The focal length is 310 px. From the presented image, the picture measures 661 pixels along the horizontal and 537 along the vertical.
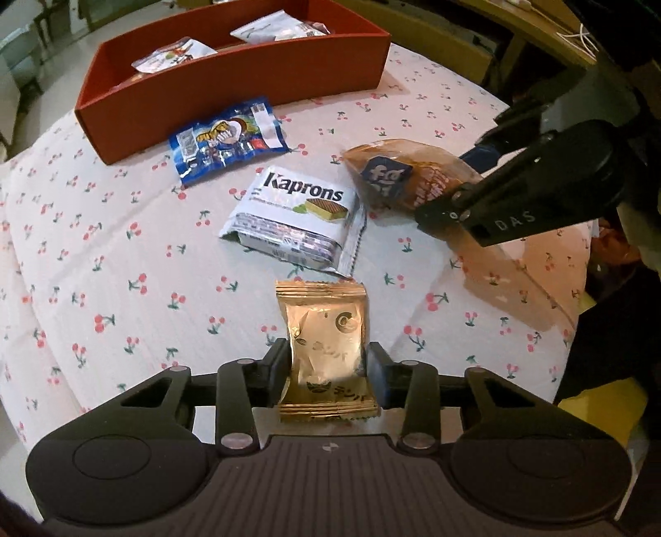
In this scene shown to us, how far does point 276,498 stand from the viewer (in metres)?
0.044

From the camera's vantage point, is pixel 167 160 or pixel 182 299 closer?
pixel 182 299

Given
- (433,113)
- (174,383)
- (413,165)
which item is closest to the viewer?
(174,383)

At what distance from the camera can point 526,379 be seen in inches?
6.80

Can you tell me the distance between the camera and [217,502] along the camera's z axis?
0.041 metres

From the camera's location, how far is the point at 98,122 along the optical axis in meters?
0.169

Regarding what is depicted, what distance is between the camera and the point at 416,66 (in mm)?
324

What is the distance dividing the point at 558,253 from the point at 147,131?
0.374m

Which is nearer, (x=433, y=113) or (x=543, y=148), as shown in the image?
(x=543, y=148)

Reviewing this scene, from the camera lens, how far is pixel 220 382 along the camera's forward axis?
86 millimetres

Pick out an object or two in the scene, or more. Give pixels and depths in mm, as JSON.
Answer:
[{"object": "gold packet", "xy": [324, 330], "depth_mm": 157}]

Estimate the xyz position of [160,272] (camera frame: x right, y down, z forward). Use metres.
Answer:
(-0.108, -0.004, 0.177)

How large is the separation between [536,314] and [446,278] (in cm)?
8.1

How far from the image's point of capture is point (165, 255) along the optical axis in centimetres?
18.2

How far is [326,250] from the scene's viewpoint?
0.178m

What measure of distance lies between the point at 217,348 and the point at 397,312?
0.108 meters

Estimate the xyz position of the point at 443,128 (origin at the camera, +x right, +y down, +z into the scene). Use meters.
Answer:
(0.112, -0.150, 0.267)

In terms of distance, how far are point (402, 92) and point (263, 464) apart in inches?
13.70
